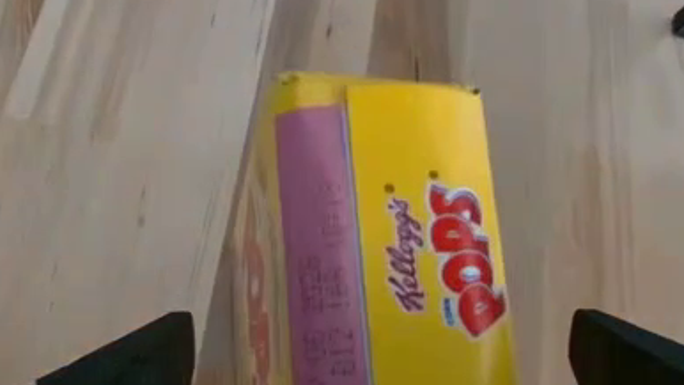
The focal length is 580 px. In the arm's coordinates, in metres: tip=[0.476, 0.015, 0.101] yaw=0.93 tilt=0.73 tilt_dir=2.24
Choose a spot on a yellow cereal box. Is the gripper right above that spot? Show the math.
Yellow cereal box: pixel (388, 357)
Spot straight below the gripper: (389, 332)
Offset right in the image ~ -0.007 m
Offset up in the image ~ -0.007 m
Image right, in the arm's axes = (cos(yaw), sin(yaw)) = (cos(0.93), sin(0.93)) = (0.598, 0.802)
Image up, in the arm's axes = (-sin(yaw), cos(yaw)) = (-0.802, 0.598)
Move = offset right * image right + offset up * image up = -0.007 * (0.598, 0.802) + (-0.007) * (-0.802, 0.598) = (0.001, -0.010) m
Target = tip + move = (0.476, 0.015) + (0.001, -0.010) = (0.477, 0.005) m
Length of the move = sqrt(0.001**2 + (-0.010)**2) = 0.010 m
Lined up (within 0.02 m)? 0.010 < 0.02, so yes
